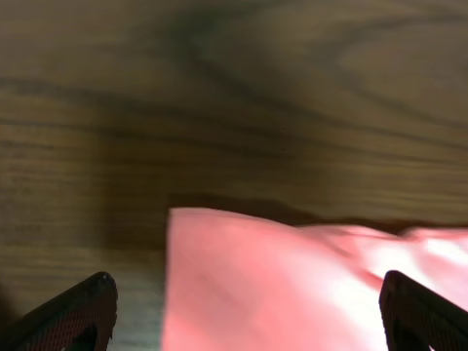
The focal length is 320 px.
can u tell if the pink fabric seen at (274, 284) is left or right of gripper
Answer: right
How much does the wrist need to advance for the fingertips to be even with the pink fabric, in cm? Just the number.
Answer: 5.4
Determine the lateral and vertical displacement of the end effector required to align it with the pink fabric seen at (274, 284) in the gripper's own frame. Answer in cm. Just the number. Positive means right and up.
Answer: [1.7, -5.2]
